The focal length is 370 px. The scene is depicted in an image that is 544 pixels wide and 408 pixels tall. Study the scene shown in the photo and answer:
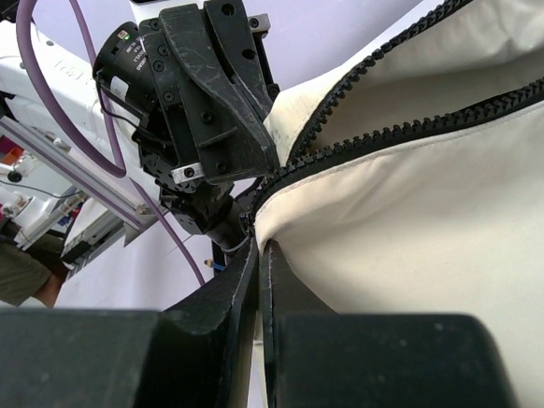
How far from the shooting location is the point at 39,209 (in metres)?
1.29

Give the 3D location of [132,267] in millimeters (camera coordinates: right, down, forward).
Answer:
(-277, 126, 727)

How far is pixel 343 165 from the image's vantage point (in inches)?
5.20

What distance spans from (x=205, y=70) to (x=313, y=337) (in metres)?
0.18

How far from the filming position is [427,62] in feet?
0.50

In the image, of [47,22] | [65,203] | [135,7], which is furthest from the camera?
[65,203]

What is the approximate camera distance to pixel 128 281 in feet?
2.28

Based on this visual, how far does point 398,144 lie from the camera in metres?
0.13

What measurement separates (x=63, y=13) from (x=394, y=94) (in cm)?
65.5

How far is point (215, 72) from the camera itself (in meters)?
0.19

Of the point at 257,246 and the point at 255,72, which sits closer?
the point at 257,246

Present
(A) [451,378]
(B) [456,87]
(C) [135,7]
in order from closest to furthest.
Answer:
1. (A) [451,378]
2. (B) [456,87]
3. (C) [135,7]

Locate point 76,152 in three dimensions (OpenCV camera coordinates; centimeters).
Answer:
(-38.6, -10.1, 72.4)

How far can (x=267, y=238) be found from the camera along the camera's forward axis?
13.2 cm

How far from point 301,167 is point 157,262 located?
1.950 feet

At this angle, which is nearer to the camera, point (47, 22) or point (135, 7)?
point (135, 7)

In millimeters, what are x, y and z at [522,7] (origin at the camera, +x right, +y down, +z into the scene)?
(103, -81, 148)

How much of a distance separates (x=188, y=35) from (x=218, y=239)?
0.33 m

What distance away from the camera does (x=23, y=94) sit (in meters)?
0.38

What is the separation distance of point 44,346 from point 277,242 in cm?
10.8

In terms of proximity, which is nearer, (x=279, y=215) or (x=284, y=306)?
(x=284, y=306)

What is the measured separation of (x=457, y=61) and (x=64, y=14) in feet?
2.19

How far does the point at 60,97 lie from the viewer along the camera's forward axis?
348 millimetres
